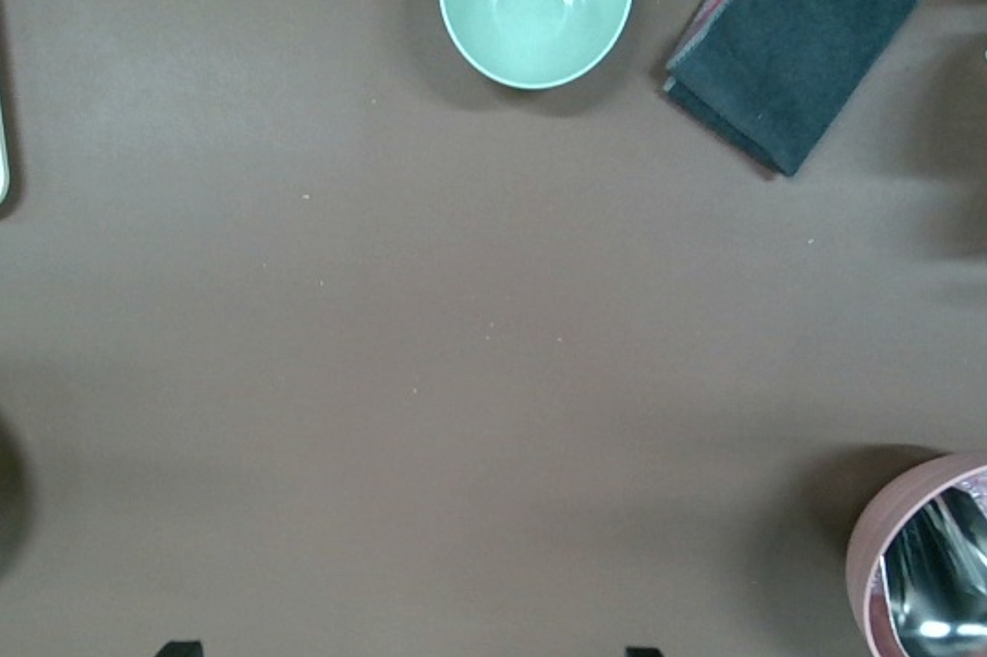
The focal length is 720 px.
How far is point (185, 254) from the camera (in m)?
0.528
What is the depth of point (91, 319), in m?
0.543
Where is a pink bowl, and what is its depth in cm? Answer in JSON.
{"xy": [923, 483], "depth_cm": 48.4}
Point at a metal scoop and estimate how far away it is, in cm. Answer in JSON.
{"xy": [963, 608], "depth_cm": 50.6}
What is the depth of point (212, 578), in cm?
59.5
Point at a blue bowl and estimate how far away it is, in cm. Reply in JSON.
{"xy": [533, 23], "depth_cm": 47.2}
